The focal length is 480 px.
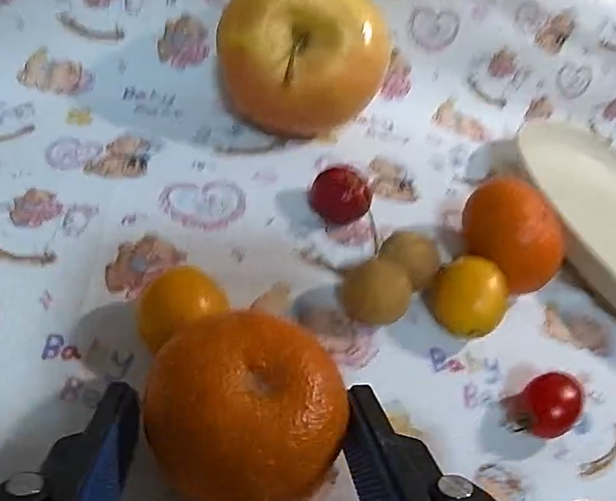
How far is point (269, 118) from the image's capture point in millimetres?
222

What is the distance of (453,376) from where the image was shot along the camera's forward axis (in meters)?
0.162

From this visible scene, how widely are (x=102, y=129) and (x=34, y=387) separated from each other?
14.6cm

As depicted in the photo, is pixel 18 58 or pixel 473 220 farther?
pixel 18 58

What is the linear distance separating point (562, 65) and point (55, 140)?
344 mm

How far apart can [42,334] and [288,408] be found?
90mm

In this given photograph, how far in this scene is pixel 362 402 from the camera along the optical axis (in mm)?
109

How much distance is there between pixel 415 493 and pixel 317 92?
178 mm

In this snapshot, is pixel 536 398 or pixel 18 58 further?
pixel 18 58

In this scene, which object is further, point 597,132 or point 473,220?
point 597,132

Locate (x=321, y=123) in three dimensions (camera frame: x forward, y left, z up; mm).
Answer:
(228, -8, 62)

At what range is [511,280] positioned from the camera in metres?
0.182

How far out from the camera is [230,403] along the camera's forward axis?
0.297 ft

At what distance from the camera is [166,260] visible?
6.64 inches

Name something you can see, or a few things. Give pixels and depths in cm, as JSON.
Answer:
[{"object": "small yellow-orange fruit", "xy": [180, 301], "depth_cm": 12.9}, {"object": "cherry tomato", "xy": [553, 402], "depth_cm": 14.2}, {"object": "large orange", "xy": [244, 412], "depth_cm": 9.1}, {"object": "red cherry", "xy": [338, 194], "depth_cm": 19.7}, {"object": "yellow fruit", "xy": [469, 295], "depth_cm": 16.2}, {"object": "yellow apple", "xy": [304, 51], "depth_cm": 20.7}]

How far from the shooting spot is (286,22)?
0.666 ft

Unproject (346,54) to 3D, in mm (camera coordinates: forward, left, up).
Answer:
(210, -20, 92)

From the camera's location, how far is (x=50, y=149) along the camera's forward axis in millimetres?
201
